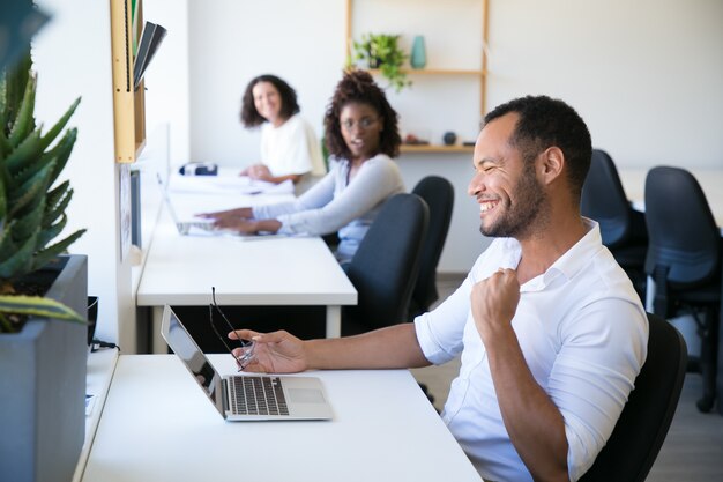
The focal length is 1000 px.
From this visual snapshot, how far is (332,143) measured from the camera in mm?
3758

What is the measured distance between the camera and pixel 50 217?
112 centimetres

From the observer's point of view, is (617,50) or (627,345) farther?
(617,50)

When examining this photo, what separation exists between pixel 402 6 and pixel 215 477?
476 centimetres

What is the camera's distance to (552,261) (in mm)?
1676

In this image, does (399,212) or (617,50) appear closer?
(399,212)

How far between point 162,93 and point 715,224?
3164 mm

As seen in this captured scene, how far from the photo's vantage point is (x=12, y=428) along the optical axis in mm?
998

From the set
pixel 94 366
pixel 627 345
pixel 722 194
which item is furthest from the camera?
pixel 722 194

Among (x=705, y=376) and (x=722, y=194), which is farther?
(x=722, y=194)

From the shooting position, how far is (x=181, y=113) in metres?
5.59

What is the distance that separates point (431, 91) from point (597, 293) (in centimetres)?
446

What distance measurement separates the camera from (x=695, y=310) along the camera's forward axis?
3.86m

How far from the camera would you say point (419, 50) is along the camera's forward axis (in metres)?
5.72

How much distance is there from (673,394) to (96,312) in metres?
1.06

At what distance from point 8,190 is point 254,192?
348 centimetres

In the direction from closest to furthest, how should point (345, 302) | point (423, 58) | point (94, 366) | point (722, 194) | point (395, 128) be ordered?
point (94, 366) < point (345, 302) < point (395, 128) < point (722, 194) < point (423, 58)

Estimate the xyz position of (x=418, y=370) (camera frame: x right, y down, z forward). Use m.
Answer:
(0.24, 0.54, 4.16)

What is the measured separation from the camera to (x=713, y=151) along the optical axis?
6309 mm

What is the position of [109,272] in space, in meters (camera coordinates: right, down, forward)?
(-0.49, 0.06, 1.95)

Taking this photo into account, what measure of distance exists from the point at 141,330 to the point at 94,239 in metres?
0.60

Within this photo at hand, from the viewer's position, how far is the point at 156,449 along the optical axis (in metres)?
1.46

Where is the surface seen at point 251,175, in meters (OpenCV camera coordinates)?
(-0.55, -0.33, 4.95)
